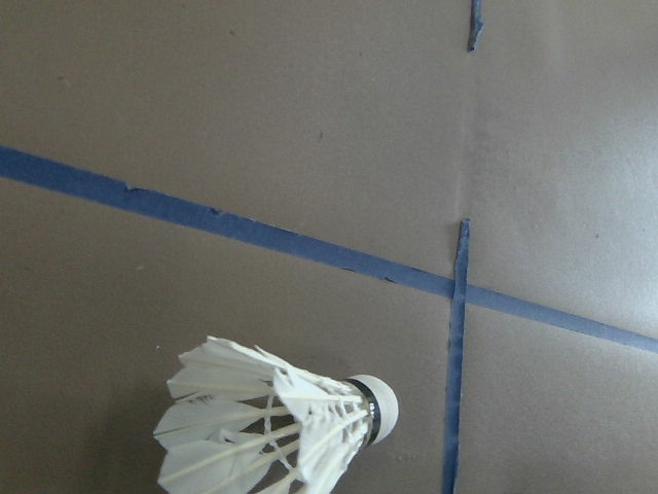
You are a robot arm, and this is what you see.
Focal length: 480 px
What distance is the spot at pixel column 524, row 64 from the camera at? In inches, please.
It's roughly 11.9 in from the lens.
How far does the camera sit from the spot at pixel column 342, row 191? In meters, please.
Close to 0.210 m.
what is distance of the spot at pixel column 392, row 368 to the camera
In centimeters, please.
I'd estimate 21.1 cm.
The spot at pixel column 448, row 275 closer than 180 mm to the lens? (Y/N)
N
